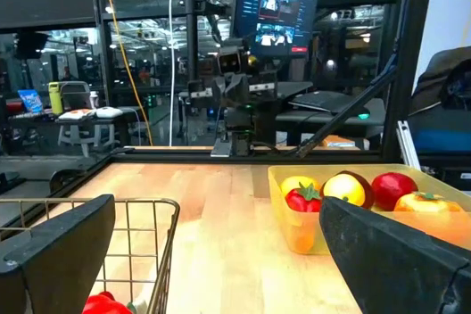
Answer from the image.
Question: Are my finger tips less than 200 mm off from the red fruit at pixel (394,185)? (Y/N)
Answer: N

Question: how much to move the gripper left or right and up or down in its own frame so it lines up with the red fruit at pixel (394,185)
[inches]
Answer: You'd move 10.5 in right and 4.6 in down.

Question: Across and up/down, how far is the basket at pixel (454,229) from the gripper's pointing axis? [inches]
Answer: It's 12.5 in right and 6.1 in down.

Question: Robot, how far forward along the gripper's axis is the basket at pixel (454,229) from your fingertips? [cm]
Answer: Around 21.3 cm to go.

